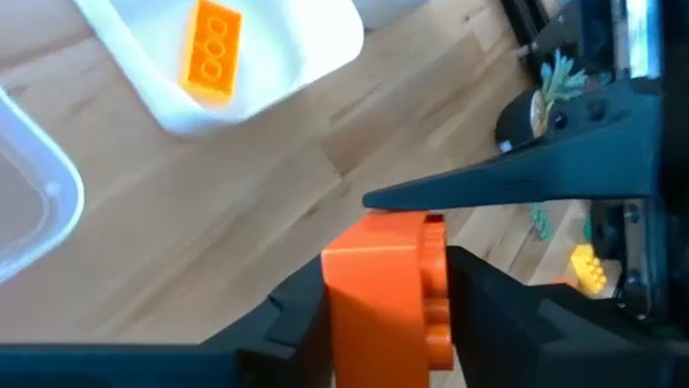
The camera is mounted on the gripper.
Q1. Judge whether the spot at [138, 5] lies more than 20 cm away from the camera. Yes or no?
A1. yes

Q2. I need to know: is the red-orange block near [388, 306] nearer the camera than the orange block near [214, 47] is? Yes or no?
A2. yes

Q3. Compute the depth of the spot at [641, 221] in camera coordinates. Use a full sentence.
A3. The distance from the camera to the spot at [641, 221] is 13.7 cm.

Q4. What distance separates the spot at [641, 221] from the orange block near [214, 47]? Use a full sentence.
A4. The spot at [641, 221] and the orange block near [214, 47] are 26.3 cm apart.

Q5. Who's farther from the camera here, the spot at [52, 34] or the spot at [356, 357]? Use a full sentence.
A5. Of the spot at [52, 34] and the spot at [356, 357], the more remote from the camera is the spot at [52, 34].

